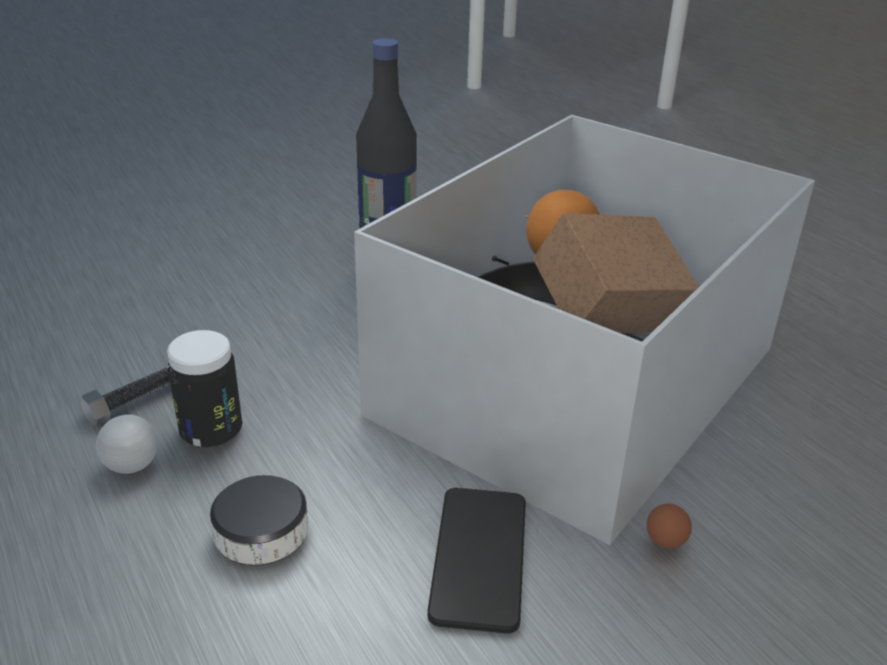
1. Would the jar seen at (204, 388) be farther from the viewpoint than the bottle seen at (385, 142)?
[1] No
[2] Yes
[1]
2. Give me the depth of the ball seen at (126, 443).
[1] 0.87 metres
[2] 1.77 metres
[1]
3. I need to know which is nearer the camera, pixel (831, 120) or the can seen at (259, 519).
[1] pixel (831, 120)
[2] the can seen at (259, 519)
[2]
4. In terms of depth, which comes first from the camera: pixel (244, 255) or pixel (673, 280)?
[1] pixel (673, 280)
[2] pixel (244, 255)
[1]
